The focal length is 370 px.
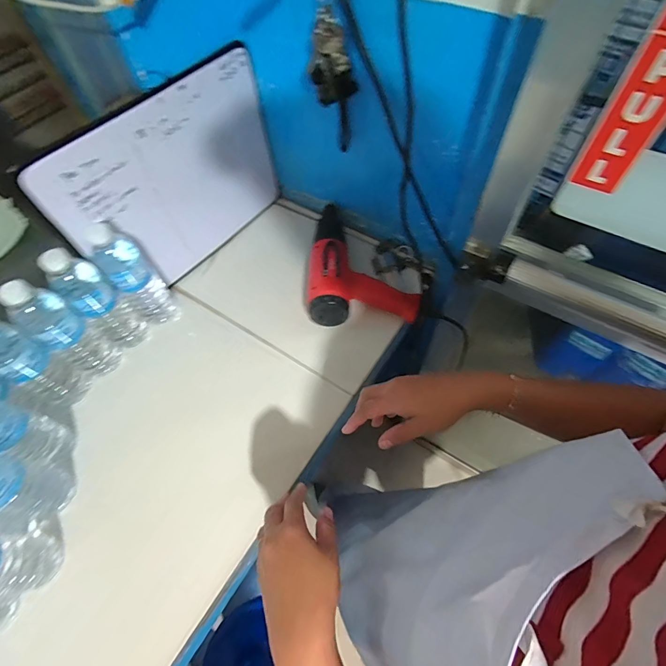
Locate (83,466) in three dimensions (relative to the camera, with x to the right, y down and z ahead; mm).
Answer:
(-372, 199, 555)

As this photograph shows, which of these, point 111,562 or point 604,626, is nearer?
point 604,626

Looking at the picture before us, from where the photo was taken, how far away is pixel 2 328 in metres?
0.485

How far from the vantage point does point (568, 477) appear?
10.28 inches

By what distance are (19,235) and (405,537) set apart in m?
0.595

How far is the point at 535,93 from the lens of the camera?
1101mm

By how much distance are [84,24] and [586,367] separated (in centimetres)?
150.7

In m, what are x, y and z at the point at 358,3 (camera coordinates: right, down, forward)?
(0.030, -0.398, 0.451)

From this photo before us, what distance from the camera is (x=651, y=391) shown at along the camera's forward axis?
15.30 inches

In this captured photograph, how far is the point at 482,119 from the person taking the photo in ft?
1.502

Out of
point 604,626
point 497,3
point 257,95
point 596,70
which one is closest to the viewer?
point 604,626

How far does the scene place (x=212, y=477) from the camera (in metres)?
0.606

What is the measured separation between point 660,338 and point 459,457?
0.983 m

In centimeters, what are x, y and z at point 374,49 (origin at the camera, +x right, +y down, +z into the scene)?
(5.4, -36.6, 48.1)

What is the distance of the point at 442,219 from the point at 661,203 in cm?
27.0

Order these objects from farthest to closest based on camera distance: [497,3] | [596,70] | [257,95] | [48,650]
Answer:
1. [596,70]
2. [257,95]
3. [48,650]
4. [497,3]

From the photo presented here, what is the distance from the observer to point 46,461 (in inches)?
21.05

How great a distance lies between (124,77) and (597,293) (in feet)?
2.183

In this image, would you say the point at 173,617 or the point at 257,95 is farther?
the point at 257,95

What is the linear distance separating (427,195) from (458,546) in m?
0.489

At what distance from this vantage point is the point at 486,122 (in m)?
0.458

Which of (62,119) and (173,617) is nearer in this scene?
(173,617)

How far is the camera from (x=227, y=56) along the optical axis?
565 mm
